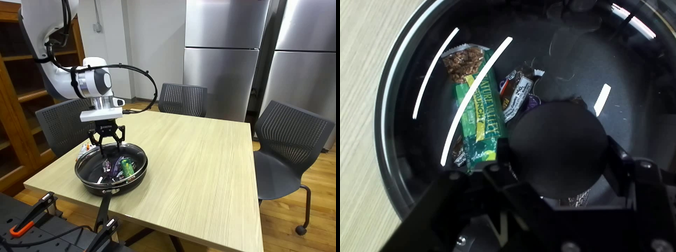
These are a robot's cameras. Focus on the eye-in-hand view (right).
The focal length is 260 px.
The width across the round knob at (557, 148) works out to 5.4 cm.
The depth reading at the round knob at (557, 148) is 14.6 cm.
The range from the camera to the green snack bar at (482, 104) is 23.2 cm.
